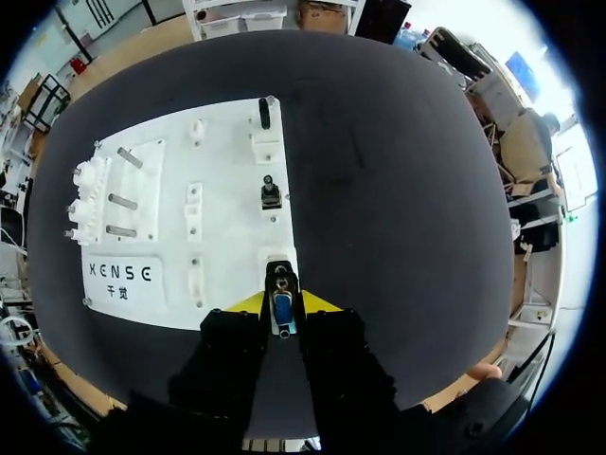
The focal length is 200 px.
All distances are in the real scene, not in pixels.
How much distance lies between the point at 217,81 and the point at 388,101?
0.25 m

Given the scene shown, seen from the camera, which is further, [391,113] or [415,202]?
[391,113]

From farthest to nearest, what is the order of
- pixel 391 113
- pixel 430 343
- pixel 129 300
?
pixel 391 113, pixel 430 343, pixel 129 300

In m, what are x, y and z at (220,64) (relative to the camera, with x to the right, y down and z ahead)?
(-0.111, -0.242, 0.225)

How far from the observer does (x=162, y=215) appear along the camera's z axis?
17.7 centimetres

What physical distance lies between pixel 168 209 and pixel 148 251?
0.05 m

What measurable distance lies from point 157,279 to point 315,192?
0.613 feet

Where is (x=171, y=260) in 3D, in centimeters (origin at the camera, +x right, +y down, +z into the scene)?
(-11.9, 3.8, 17.1)

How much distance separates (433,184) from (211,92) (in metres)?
0.32

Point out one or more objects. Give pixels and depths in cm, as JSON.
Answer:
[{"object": "multi-pin plug", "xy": [281, 285], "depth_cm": 10.4}]

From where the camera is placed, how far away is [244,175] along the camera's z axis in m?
0.19

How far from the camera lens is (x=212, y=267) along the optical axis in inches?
6.85

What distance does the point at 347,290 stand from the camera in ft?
0.61

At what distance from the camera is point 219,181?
0.614 feet

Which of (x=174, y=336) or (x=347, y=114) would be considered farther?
(x=347, y=114)

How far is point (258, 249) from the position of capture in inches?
7.07

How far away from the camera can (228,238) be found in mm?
179

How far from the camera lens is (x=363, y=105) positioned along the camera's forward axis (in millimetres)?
224
